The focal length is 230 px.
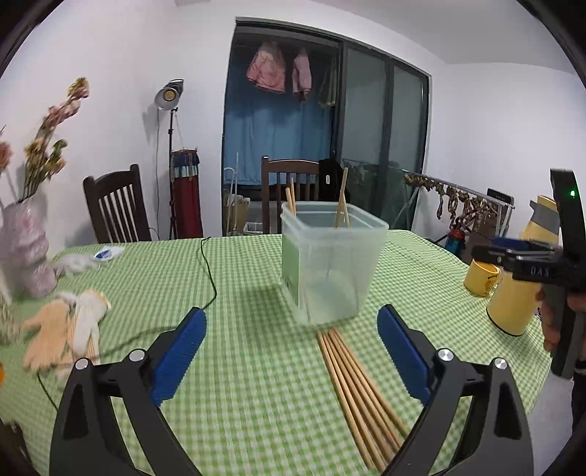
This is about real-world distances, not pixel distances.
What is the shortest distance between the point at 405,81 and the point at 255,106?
197.2cm

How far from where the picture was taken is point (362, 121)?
6.594 feet

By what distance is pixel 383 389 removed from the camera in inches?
9.66

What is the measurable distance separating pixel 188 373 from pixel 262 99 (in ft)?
10.430

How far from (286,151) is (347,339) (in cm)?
309.1

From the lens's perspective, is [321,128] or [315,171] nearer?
[315,171]

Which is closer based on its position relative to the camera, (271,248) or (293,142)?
(271,248)

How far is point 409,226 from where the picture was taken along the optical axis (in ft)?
8.801

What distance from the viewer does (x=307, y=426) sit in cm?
20.0

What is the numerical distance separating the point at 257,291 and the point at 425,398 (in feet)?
1.334

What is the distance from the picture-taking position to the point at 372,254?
332mm

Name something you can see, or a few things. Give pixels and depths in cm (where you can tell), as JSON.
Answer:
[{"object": "tall yellow cylindrical bottle", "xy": [515, 305]}, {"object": "thin black cable", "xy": [209, 271]}, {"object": "pale pink ribbed vase", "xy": [26, 252]}, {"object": "green-and-white checked tablecloth", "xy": [256, 383], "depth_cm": 25.3}, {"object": "translucent square plastic container", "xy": [330, 263], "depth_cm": 31.6}, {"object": "yellow ceramic mug", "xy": [481, 279], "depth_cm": 43.2}]

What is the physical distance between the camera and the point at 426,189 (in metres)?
2.230

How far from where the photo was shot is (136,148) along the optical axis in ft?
3.749

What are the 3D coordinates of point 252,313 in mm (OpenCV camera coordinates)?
(-65, 117, 382)

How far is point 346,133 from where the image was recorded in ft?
6.716

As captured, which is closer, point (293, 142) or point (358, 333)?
point (358, 333)

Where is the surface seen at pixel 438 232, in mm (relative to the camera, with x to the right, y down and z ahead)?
(1982, -192, 2519)
